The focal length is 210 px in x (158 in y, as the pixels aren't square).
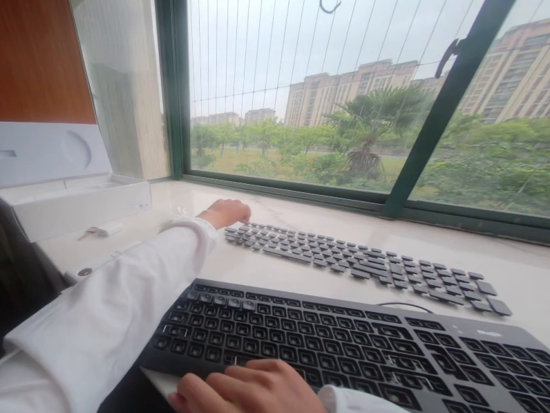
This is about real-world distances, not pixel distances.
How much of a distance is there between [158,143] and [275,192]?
49.07 inches

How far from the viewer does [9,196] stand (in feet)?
1.311

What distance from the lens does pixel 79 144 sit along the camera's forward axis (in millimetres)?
533

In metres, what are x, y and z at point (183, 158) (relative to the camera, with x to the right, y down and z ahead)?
(-0.476, -0.348, 1.063)

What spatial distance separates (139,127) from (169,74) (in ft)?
3.268

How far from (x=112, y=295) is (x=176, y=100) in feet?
3.630

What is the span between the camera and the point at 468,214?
0.746 meters

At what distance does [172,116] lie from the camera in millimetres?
933

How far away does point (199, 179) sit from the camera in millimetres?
1070

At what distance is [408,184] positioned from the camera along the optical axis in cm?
72.3

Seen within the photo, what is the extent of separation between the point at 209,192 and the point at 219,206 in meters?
0.632

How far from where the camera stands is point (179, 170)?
3.519 ft

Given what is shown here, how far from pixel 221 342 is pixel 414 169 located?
691mm

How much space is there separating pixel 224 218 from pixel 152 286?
0.225 metres

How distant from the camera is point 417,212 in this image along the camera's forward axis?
763 mm

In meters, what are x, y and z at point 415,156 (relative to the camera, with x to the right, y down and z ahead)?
(0.325, -0.163, 0.687)

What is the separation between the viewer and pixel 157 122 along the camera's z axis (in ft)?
4.716

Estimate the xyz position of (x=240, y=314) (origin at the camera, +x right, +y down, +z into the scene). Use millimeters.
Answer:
(-44, 182, 275)
